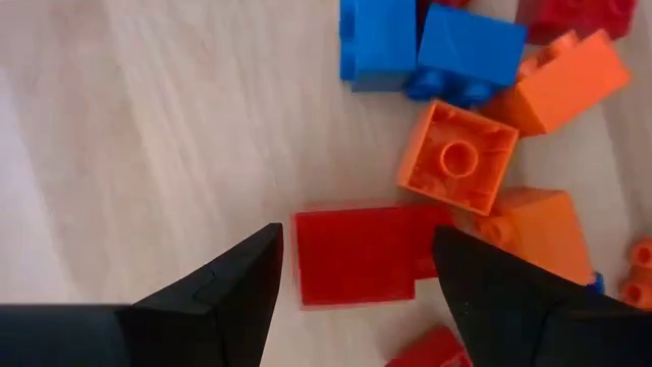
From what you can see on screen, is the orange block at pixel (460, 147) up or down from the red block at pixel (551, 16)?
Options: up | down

down

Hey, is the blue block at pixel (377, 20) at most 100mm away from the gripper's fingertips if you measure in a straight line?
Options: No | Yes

Yes

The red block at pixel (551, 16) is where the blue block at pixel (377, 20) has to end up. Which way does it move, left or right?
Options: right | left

right

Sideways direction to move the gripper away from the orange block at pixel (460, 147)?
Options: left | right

left

